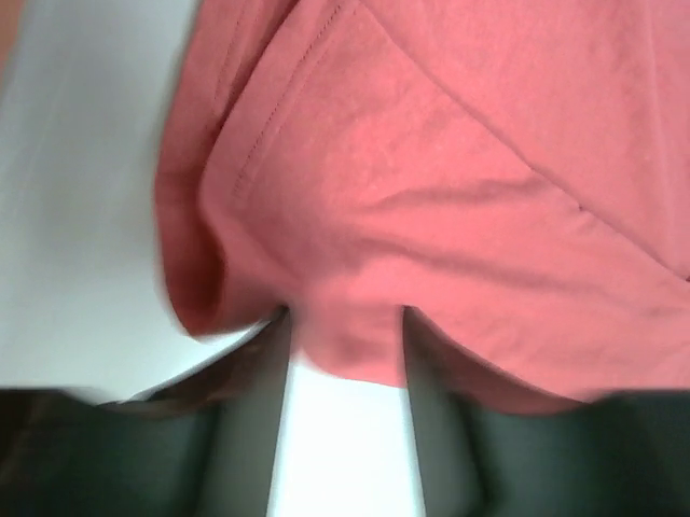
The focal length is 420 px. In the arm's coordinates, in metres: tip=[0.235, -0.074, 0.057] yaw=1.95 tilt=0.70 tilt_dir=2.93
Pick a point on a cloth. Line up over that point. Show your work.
Cloth: pixel (470, 162)
Where the gripper would land: (302, 271)
Offset right in the picture ≈ 0.086 m
Offset up in the picture ≈ 0.043 m
Picture right, in the arm's axes = (cos(yaw), sin(yaw)) = (cos(1.95), sin(1.95)) = (-0.370, 0.929)
Picture up, in the arm's axes = (-sin(yaw), cos(yaw)) = (-0.929, -0.370)
Move = offset right × picture right + offset up × picture up = 0.086 × (-0.370, 0.929) + 0.043 × (-0.929, -0.370) = (-0.072, 0.064) m
New position = tip + move = (0.235, -0.074) + (-0.072, 0.064) = (0.163, -0.010) m
Length of the move = √((-0.072)² + 0.064²) = 0.096 m
Lined up before the move (within 0.02 m)? 0.096 ≥ 0.02, so no
